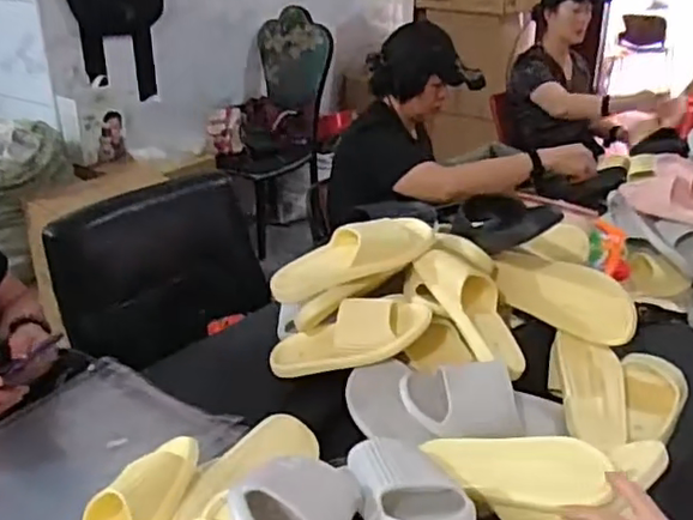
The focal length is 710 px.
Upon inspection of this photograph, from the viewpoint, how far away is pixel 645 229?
1.678m

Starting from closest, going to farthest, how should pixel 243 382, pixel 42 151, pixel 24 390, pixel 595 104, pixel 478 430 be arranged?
pixel 478 430 < pixel 24 390 < pixel 243 382 < pixel 42 151 < pixel 595 104

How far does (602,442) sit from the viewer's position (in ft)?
3.085

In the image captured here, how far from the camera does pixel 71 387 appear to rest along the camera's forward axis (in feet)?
3.434

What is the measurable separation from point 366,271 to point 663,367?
1.578 feet

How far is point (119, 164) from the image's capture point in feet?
9.048

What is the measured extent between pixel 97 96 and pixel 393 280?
193.9 cm

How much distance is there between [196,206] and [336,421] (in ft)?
2.396

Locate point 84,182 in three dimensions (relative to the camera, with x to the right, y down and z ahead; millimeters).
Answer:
(-879, -259, 2381)

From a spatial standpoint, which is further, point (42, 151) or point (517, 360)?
point (42, 151)

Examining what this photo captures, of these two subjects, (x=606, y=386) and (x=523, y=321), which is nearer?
(x=606, y=386)

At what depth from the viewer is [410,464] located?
0.718 m

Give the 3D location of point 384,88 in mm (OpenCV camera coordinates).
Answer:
(99, -451, 1860)

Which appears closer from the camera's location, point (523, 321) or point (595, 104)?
point (523, 321)

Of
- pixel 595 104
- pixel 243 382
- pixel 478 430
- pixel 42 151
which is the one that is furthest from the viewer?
pixel 595 104

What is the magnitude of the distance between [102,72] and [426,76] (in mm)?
1462

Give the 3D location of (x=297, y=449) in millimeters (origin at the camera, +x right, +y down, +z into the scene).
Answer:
(-60, 236, 881)

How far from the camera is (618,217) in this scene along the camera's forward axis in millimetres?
1724

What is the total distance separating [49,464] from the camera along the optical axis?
89.4 centimetres

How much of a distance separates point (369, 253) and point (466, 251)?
0.161 m

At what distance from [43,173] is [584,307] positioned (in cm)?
182.4

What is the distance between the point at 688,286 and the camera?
5.246ft

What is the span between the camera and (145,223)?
150.2 cm
